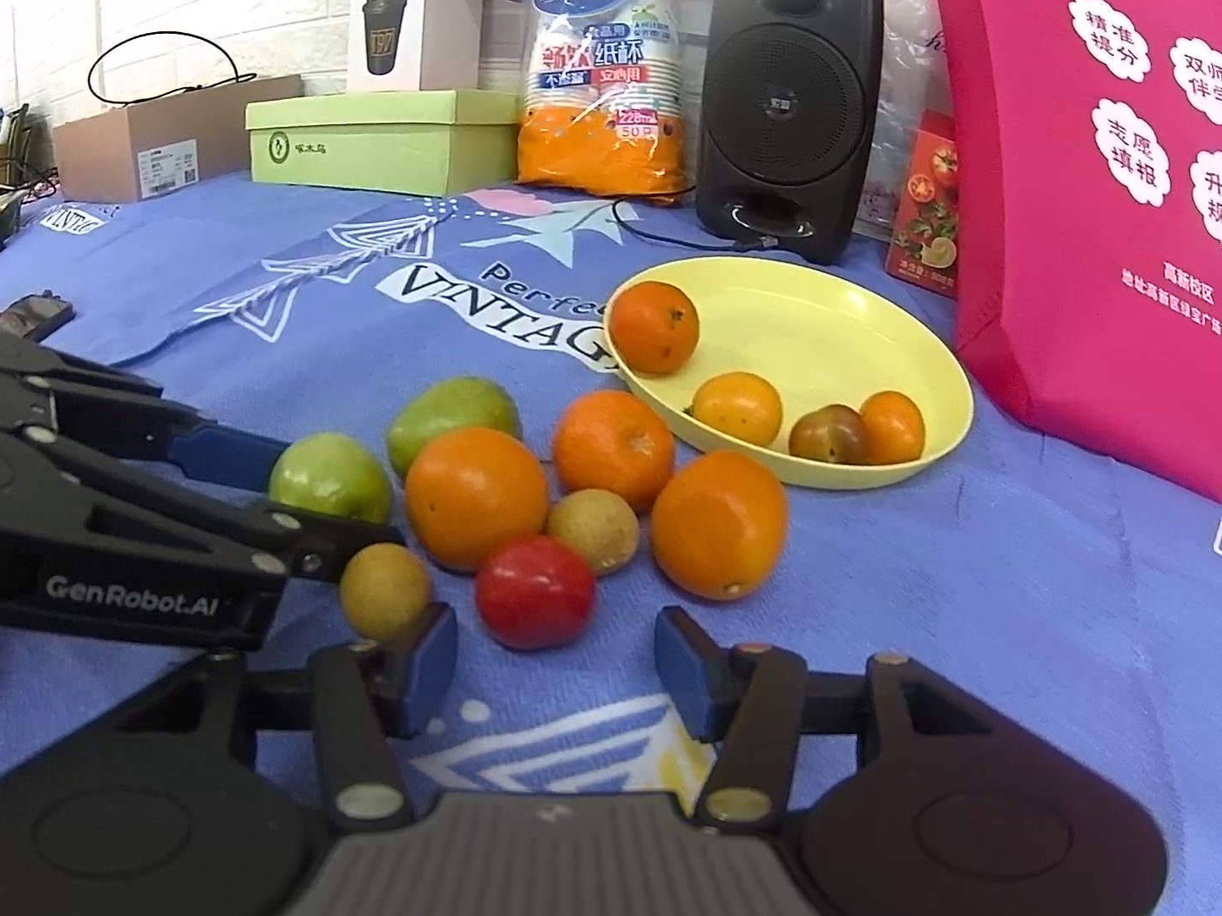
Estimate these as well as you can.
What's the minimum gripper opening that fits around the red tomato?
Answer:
For the red tomato, the width is 32 millimeters.
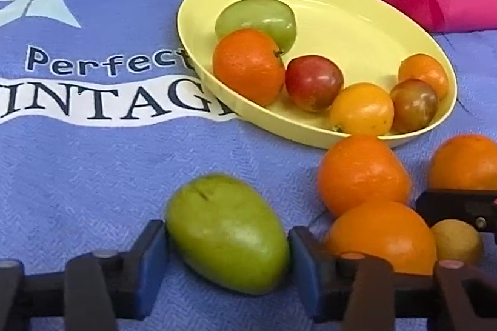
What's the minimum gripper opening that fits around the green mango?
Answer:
For the green mango, the width is 46 millimeters.
